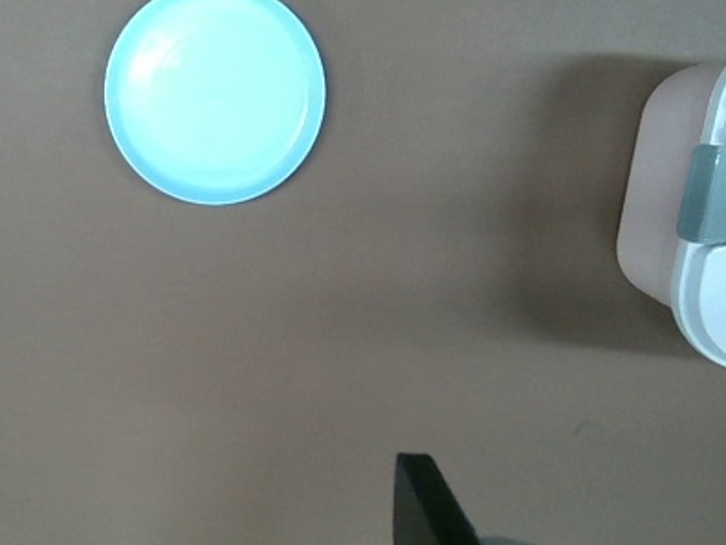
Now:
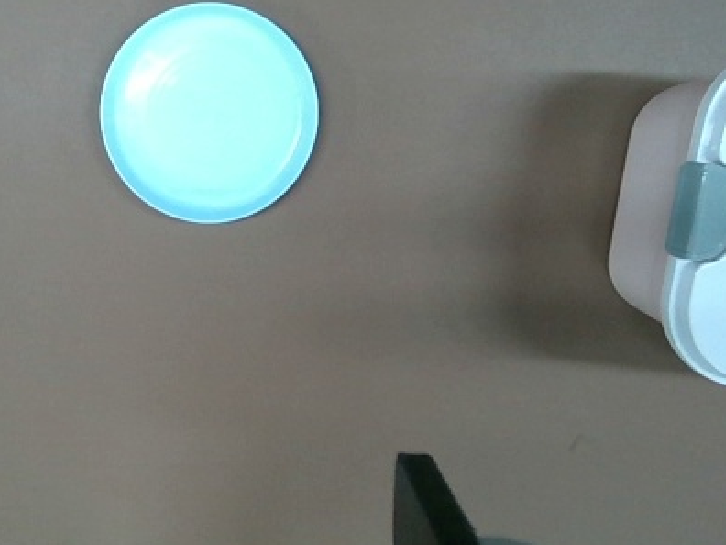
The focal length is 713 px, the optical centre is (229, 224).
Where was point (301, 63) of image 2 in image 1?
[308, 42]
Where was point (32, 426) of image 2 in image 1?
[35, 408]
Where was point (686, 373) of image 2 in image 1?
[695, 358]
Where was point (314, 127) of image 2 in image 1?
[321, 108]
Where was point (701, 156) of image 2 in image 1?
[715, 139]
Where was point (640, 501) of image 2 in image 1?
[644, 486]
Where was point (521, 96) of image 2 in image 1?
[531, 77]
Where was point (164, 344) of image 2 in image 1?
[168, 326]
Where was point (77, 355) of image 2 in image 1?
[81, 337]
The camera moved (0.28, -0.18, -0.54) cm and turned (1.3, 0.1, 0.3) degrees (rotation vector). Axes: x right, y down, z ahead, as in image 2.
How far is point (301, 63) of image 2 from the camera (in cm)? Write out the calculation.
Match in image 1: (308, 42)
Lens distortion: small
Without the rotation = (308, 42) rotated by (-1.3, -0.1, -0.3) degrees = (305, 59)
Shift in x = 305 − 301 = 4 px, too small to triangulate
Depth ≈ 59.7 cm
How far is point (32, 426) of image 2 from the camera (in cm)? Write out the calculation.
Match in image 1: (35, 408)
Lens distortion: small
Without the rotation = (35, 408) rotated by (-1.3, -0.1, -0.3) degrees = (33, 426)
Shift in x = 33 − 32 = 1 px, too small to triangulate
Depth ≈ 66.8 cm
